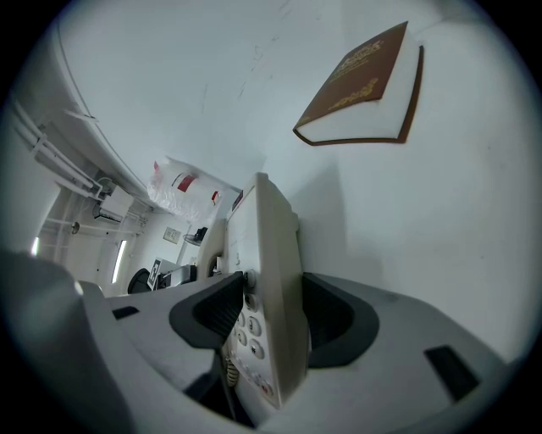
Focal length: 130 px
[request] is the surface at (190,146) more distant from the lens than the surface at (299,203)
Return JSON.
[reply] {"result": true}
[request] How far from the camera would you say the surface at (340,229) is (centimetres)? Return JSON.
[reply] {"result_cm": 10.9}
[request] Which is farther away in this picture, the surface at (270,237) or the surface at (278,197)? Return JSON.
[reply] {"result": "surface at (278,197)"}
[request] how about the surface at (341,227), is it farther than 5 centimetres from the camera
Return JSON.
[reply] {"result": true}
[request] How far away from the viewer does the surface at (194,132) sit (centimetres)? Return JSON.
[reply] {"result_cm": 45.7}
